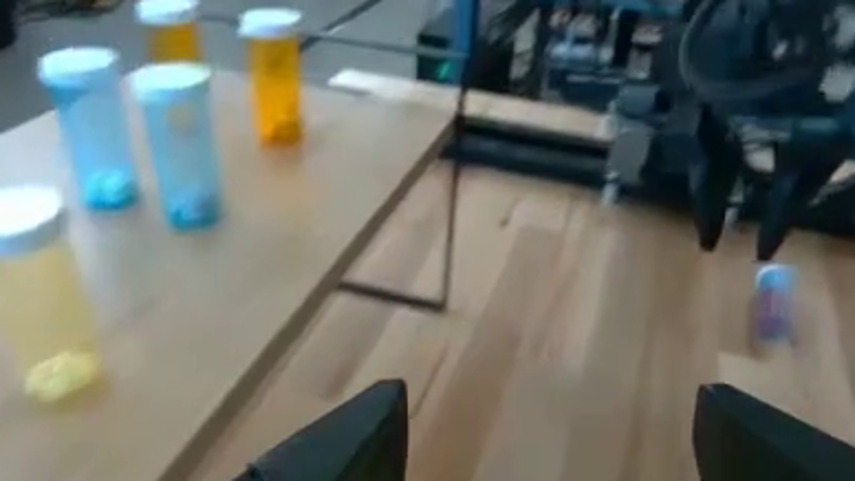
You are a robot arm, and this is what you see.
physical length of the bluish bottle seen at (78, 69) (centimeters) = 6.5
